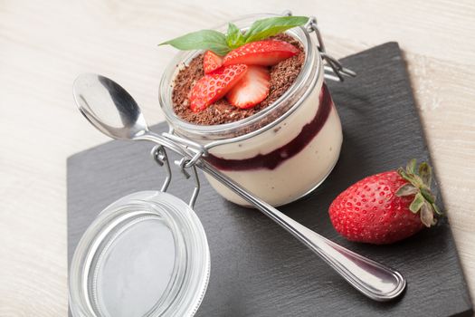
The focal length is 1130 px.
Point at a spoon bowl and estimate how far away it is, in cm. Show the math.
Pixel: (109, 107)
Endpoints: (76, 79), (141, 134)
Span in the image = √((141 − 76)² + (134 − 79)²) = 85 px
Real span ≈ 3.5 cm
Distance = focal length × real span ÷ span in the image = 1130 × 3.5 ÷ 85 = 46.5 cm
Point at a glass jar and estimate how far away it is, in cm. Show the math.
Pixel: (270, 132)
Endpoints: (165, 114), (340, 143)
Span in the image = √((340 − 165)² + (143 − 114)²) = 177 px
Real span ≈ 6.9 cm
Distance = focal length × real span ÷ span in the image = 1130 × 6.9 ÷ 177 = 44.1 cm
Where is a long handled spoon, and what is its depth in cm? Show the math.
Pixel: (133, 126)
Endpoints: (73, 85), (399, 294)
Span in the image = √((399 − 73)² + (294 − 85)²) = 387 px
Real span ≈ 15.5 cm
Distance = focal length × real span ÷ span in the image = 1130 × 15.5 ÷ 387 = 45.3 cm
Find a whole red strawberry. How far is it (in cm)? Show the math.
Pixel: (385, 206)
Endpoints: (333, 225), (430, 190)
Span in the image = √((430 − 333)² + (225 − 190)²) = 103 px
Real span ≈ 3.8 cm
Distance = focal length × real span ÷ span in the image = 1130 × 3.8 ÷ 103 = 41.7 cm
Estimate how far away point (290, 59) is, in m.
0.437
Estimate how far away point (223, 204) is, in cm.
47.3
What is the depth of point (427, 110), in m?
0.465
